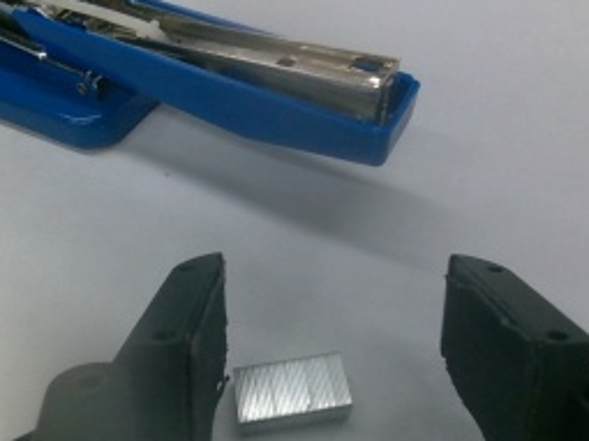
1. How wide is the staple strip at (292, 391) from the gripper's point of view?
Something like 1.4 cm.
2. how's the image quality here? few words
Slightly soft and grainy
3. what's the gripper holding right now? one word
Nothing
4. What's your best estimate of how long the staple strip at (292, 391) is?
It comes to about 2.5 cm.
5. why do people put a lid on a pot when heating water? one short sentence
It traps heat so the water boils sooner.
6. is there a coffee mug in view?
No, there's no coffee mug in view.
